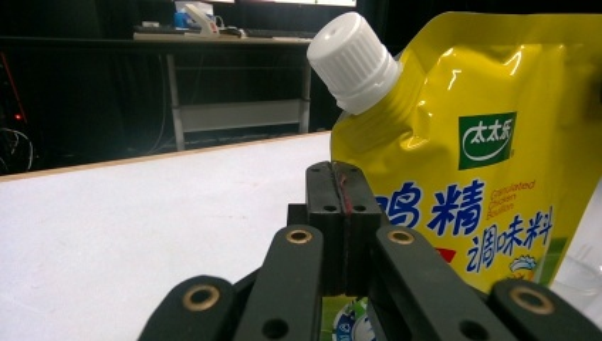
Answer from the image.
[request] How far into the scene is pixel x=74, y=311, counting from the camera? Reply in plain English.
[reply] Roughly 0.7 feet.
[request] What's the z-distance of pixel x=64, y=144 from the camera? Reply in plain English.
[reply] Roughly 5.2 feet from the viewpoint.
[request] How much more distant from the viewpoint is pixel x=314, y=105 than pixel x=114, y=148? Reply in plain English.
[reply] Close to 1.1 feet.
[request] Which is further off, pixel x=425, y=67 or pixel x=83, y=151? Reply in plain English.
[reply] Pixel x=83, y=151 is further.
